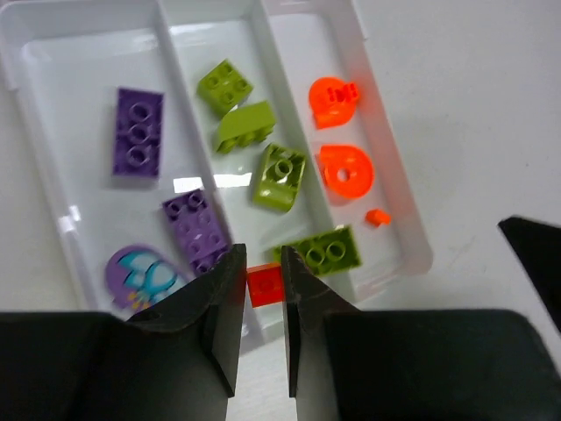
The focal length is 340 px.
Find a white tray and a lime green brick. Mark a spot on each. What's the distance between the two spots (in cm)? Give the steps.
White tray: pixel (68, 52), depth ≈ 25.0 cm
Lime green brick: pixel (330, 253), depth ≈ 25.7 cm
Gap in the image plane ≈ 24.4 cm
Depth gap = 25.7 - 25.0 = 0.7 cm
Straight-line distance = sqrt(gap in the image plane^2 + depth gap^2) = sqrt(24.4^2 + 0.7^2) = 24.4 cm
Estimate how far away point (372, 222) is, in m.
0.314
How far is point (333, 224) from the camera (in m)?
0.273
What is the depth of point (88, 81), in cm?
25.2
